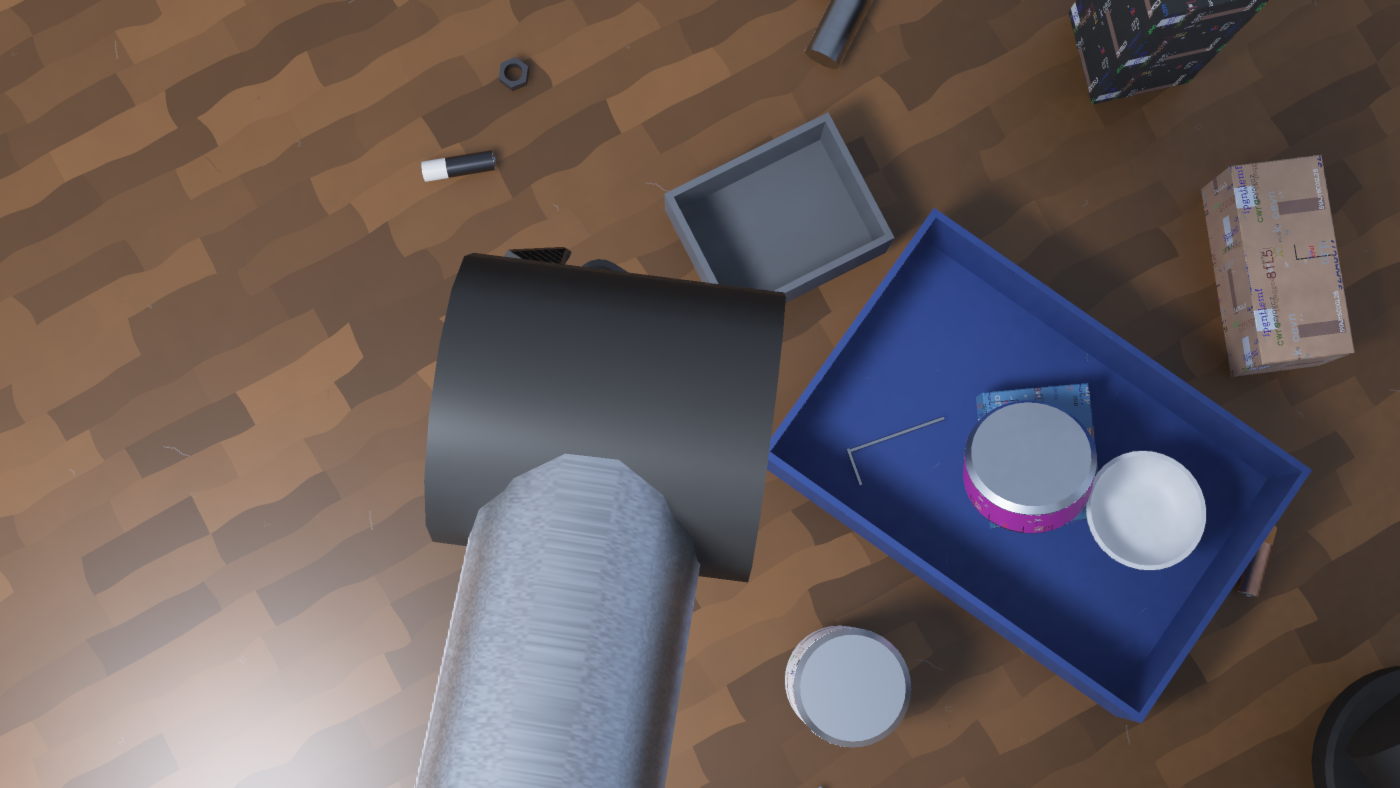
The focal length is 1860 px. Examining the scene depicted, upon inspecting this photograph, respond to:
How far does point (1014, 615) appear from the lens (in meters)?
1.276

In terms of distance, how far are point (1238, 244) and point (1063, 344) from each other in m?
0.136

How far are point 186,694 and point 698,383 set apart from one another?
2.468 ft

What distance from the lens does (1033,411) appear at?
4.017 ft

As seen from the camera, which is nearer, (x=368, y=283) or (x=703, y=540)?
(x=703, y=540)

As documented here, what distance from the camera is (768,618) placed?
1277 millimetres

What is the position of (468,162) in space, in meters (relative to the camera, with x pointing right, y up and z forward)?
(-0.161, 0.161, 1.296)

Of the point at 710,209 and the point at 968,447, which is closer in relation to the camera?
the point at 968,447

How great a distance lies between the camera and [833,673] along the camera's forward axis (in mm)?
1165

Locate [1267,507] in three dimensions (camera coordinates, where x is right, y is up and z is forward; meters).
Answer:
(0.377, -0.075, 1.238)

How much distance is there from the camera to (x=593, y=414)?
2.085 ft

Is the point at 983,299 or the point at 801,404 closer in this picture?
the point at 801,404

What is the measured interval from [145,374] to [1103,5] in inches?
27.52

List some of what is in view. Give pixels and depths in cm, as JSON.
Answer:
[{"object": "battery", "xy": [1257, 568], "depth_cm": 126.9}, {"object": "box", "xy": [1277, 266], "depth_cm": 123.3}]

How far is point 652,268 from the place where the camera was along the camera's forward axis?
1303 millimetres

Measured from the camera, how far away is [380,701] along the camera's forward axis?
1.270m

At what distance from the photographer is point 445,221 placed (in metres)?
1.306

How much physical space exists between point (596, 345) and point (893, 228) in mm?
695
